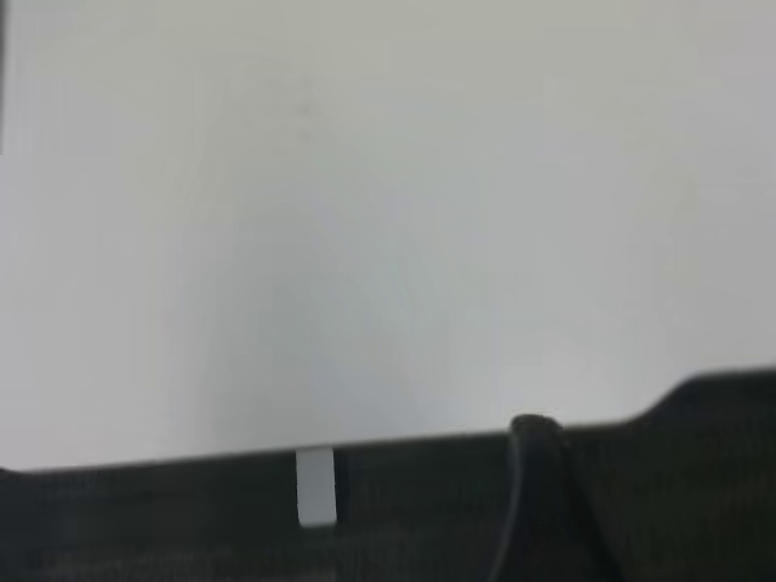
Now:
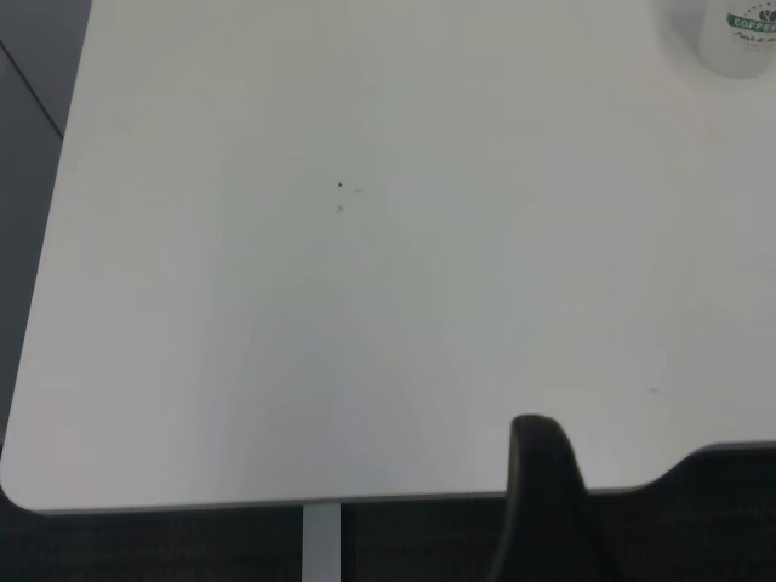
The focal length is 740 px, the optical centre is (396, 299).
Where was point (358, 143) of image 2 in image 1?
[315, 59]
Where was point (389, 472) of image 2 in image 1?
[369, 408]
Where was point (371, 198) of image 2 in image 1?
[334, 120]
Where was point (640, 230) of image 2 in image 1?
[618, 142]
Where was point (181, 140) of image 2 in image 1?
[123, 64]
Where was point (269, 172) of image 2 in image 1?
[222, 96]
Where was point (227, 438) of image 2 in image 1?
[200, 384]
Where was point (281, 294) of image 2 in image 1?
[245, 230]
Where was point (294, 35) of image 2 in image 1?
out of view
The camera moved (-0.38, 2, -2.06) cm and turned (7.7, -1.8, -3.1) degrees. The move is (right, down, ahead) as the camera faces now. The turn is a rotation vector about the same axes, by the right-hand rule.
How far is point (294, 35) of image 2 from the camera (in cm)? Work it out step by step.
Match in image 1: out of view, so can't triangulate
Depth ≈ 63.2 cm
